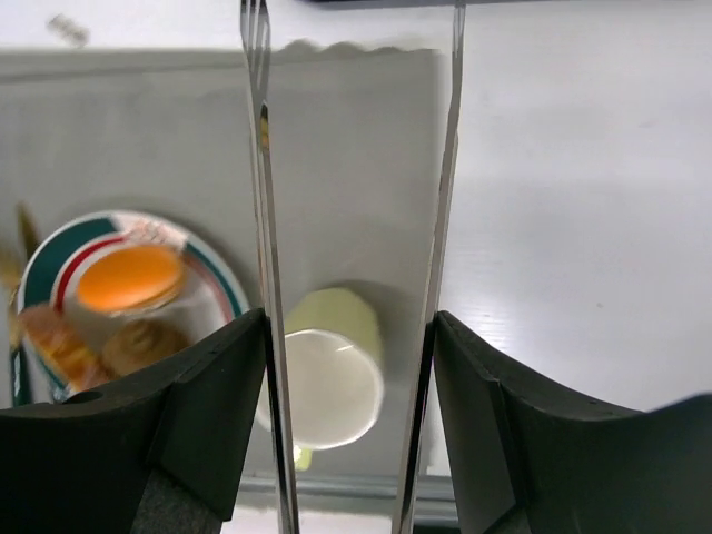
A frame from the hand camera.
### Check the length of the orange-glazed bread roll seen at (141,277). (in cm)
Maybe 8 cm.

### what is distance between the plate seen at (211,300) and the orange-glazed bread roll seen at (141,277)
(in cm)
Roughly 6 cm in a straight line.

